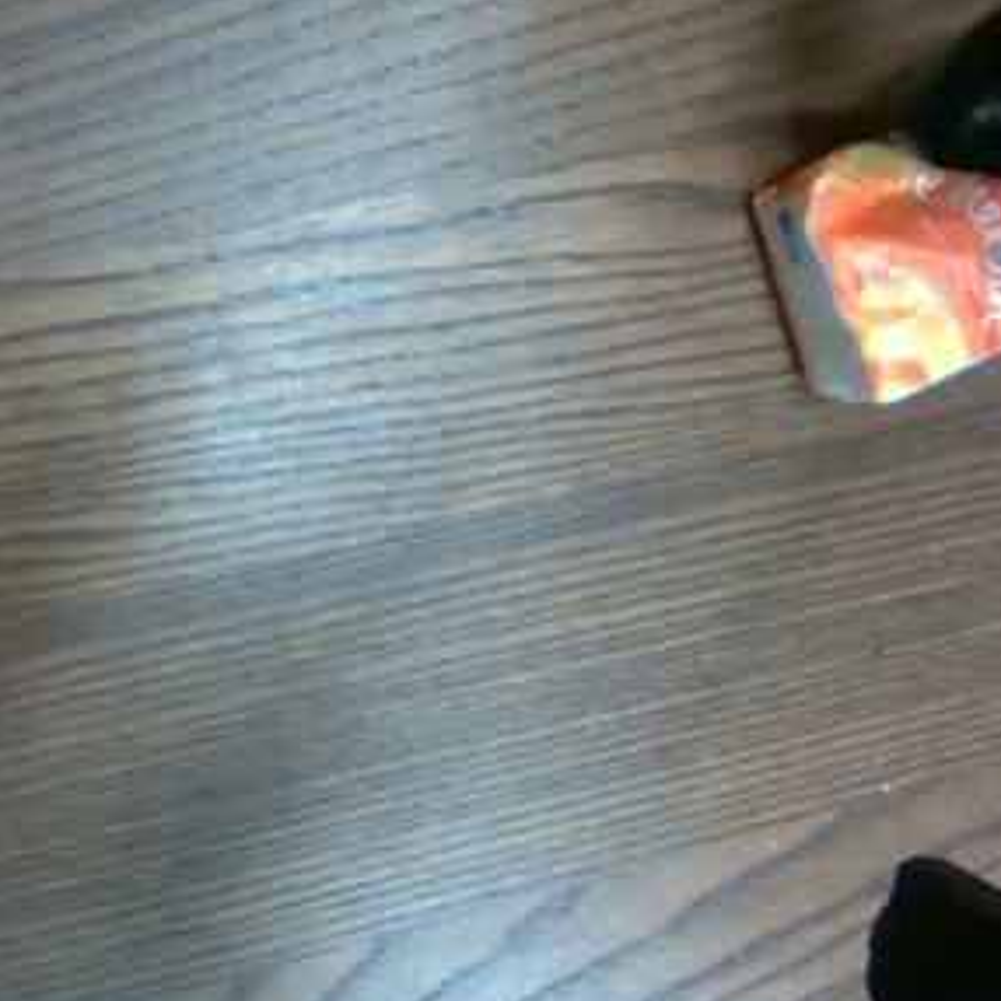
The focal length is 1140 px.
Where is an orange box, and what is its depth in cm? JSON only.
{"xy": [939, 260], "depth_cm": 24.1}
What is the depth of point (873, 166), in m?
0.245
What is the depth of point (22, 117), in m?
0.237
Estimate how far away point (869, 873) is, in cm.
28.2
